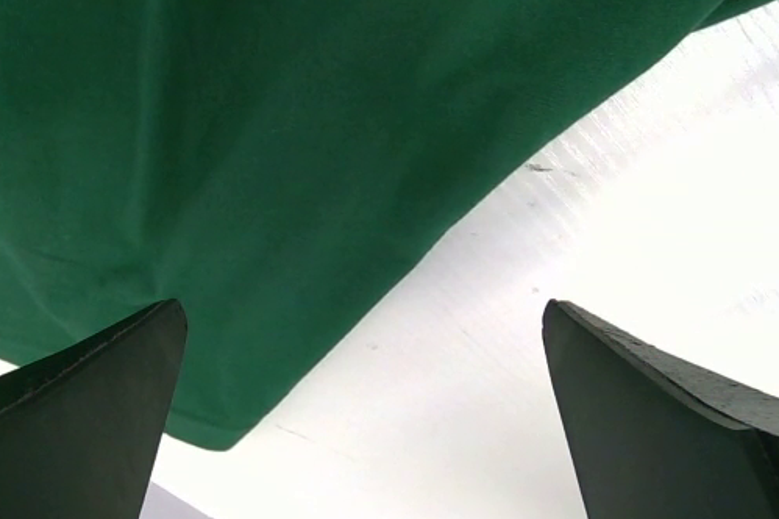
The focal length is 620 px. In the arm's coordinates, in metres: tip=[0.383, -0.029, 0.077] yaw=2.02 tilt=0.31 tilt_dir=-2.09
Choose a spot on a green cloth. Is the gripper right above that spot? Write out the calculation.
Green cloth: pixel (177, 61)
Going straight down, the gripper lands at: (384, 207)
Offset right in the image ≈ -0.060 m
Offset up in the image ≈ 0.041 m
Image right, in the arm's axes = (cos(yaw), sin(yaw)) = (cos(2.02), sin(2.02)) = (-0.434, 0.901)
Image up, in the arm's axes = (-sin(yaw), cos(yaw)) = (-0.901, -0.434)
Move = offset right × image right + offset up × image up = -0.060 × (-0.434, 0.901) + 0.041 × (-0.901, -0.434) = (-0.011, -0.072) m
Target = tip + move = (0.383, -0.029) + (-0.011, -0.072) = (0.372, -0.101) m
Length of the move = √((-0.011)² + (-0.072)²) = 0.073 m
Lined up (within 0.02 m)? 0.073 ≥ 0.02, so no
